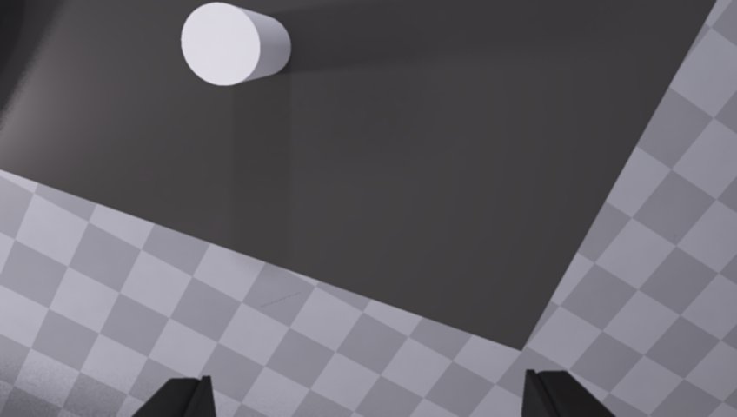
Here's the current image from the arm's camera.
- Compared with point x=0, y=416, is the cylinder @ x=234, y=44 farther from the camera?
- No.
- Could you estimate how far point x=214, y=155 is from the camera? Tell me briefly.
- Estimated at 276 millimetres.
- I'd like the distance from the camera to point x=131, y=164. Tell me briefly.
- Approximately 278 millimetres.
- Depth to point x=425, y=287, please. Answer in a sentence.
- It's about 300 millimetres away.
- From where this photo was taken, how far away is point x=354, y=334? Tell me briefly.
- Somewhere near 310 millimetres.
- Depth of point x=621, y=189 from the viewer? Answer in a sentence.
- That's 280 millimetres.
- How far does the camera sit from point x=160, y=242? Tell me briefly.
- Looks like 293 millimetres.
